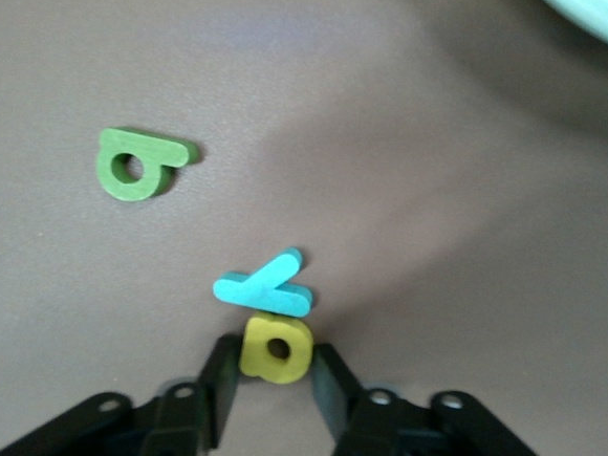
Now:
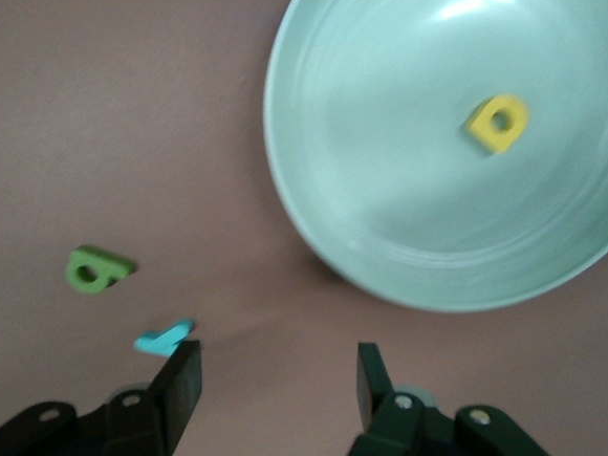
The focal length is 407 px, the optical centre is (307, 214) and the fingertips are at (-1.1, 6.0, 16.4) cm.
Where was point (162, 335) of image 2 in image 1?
[255, 274]
